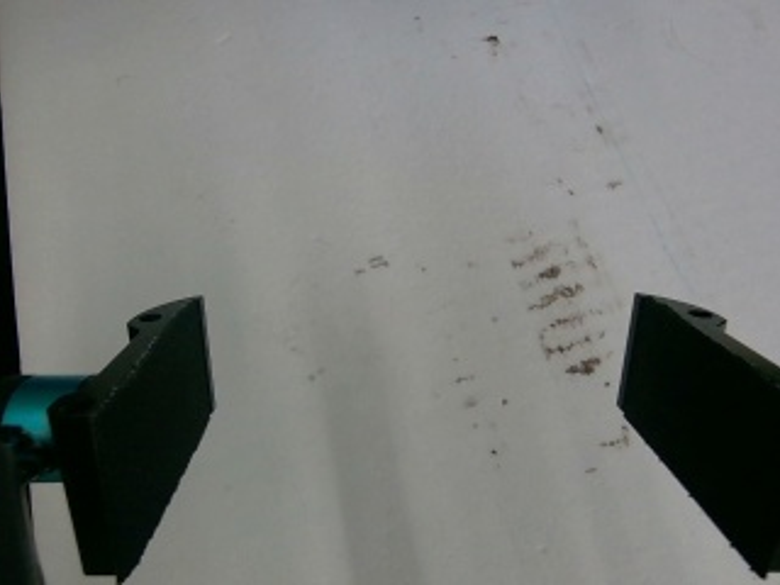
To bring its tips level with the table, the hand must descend 12.1 centimetres.
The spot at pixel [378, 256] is 0.0 centimetres above the table.
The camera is 23.0 centimetres above the table.
